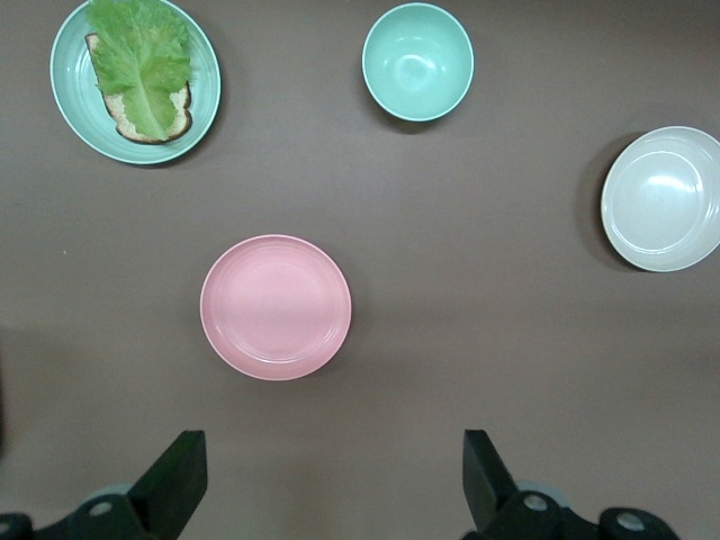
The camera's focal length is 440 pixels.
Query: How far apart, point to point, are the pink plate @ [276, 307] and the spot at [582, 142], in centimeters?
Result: 47.9 cm
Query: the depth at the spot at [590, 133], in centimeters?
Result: 59.5 cm
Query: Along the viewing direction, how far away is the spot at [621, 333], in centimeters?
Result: 64.0 cm
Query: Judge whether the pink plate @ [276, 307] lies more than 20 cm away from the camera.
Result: yes
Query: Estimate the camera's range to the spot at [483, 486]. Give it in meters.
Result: 0.122 m
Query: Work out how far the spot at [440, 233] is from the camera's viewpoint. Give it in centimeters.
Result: 60.2 cm
